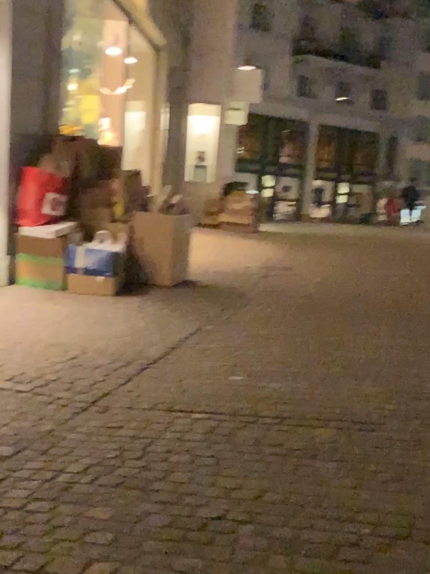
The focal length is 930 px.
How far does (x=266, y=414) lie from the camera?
14.0 feet

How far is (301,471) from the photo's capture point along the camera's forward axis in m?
3.55

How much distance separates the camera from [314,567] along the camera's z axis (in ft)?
8.98

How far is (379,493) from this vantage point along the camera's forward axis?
3309 millimetres

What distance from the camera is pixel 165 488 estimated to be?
3.39m

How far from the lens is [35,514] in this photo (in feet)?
10.4

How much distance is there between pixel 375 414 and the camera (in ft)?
13.9
